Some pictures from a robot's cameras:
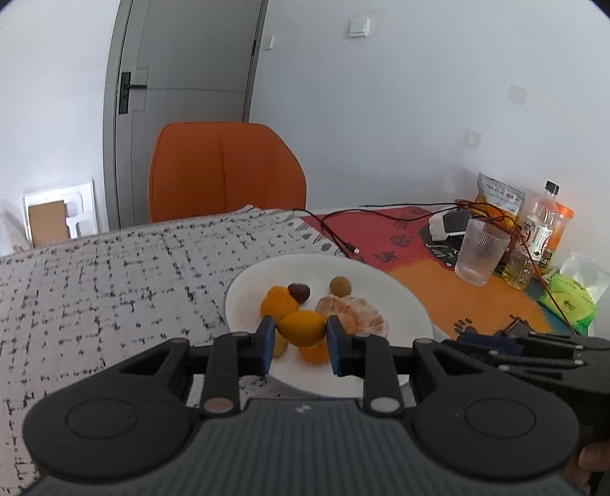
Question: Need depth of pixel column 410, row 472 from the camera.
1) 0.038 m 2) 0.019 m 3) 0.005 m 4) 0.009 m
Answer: 1) 0.038 m

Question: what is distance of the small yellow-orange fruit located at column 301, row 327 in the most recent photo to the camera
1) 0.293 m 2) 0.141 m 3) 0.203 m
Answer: 2) 0.141 m

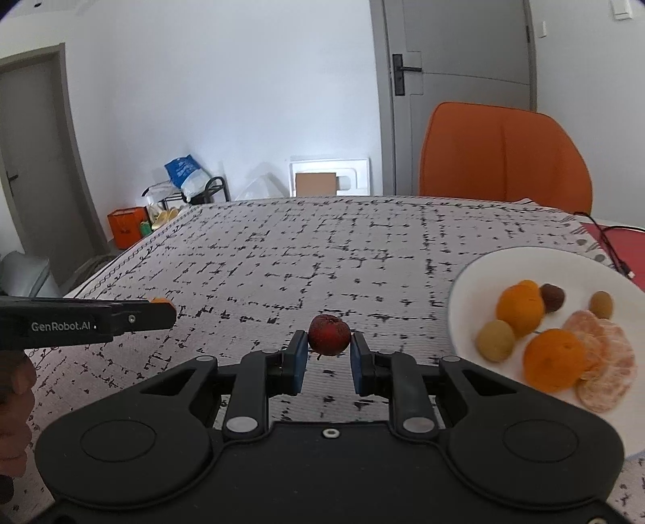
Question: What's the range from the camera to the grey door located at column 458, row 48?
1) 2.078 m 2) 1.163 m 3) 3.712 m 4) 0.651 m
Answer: 2) 1.163 m

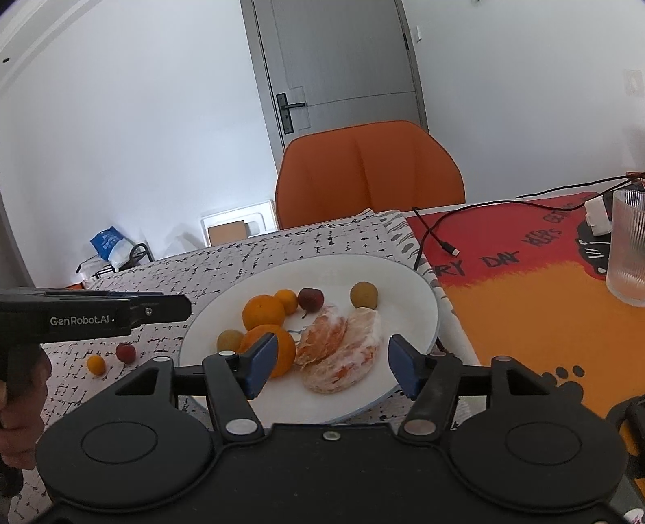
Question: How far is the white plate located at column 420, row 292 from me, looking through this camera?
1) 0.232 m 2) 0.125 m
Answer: 1) 0.232 m

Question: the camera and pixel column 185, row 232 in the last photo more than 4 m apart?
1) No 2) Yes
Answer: 1) No

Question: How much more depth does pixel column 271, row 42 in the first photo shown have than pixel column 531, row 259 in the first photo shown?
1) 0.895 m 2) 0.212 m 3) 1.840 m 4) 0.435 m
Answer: 1) 0.895 m

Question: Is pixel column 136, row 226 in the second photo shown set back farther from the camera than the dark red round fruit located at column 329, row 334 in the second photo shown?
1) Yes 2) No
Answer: 1) Yes

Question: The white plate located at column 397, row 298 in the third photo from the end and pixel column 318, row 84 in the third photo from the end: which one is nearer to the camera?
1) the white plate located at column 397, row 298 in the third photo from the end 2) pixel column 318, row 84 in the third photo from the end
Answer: 1) the white plate located at column 397, row 298 in the third photo from the end

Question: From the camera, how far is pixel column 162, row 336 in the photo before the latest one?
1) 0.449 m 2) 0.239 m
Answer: 2) 0.239 m

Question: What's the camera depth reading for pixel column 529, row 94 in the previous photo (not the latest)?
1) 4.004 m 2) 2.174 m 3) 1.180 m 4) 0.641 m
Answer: 3) 1.180 m

